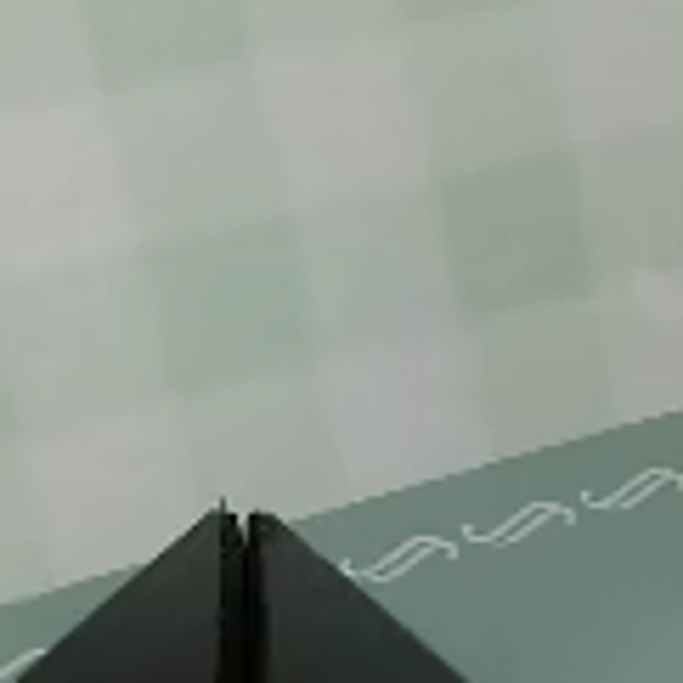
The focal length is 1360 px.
[request] 60 centimeters — is the spot at (386,301) closer than that to the camera?
[reply] Yes.
[request] what is distance of the spot at (539,53) to the camera
[centimeters]
[reply] 35.6 centimeters.
[request] Checking: how far is the spot at (8,420) from the spot at (341,307) (centimeters)?
[reply] 8.9 centimeters.
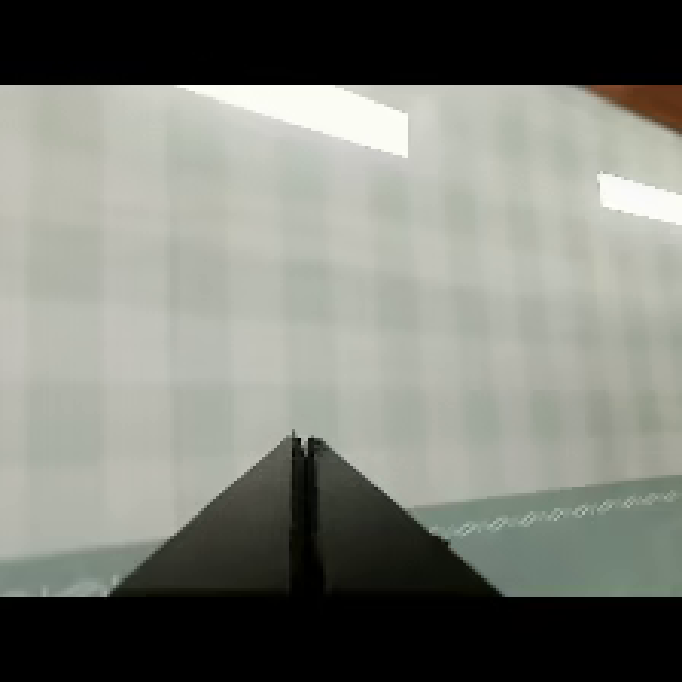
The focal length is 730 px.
[request] 120 centimeters — is the spot at (634,168) closer than that to the camera?
[reply] Yes.
[request] what is distance of the spot at (546,491) to the camera
[centimeters]
[reply] 57.1 centimeters.
[request] Checking: how far is the spot at (634,168) from the spot at (242,175) (centimeters)?
[reply] 46.7 centimeters.
